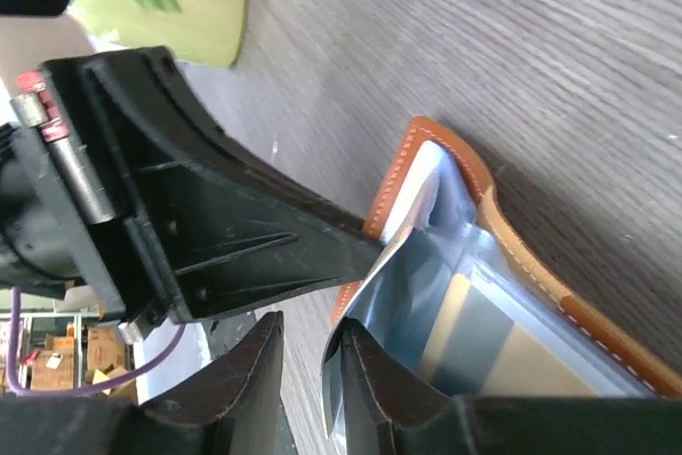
the leather at (625,350) lateral position vs fingertips ... right 7.2 cm
the card holder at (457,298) left-right offset relative to the gripper ... right 4.6 cm
the leather at (625,350) camera depth ... 9.9 cm
the card holder observed depth ... 14.0 cm
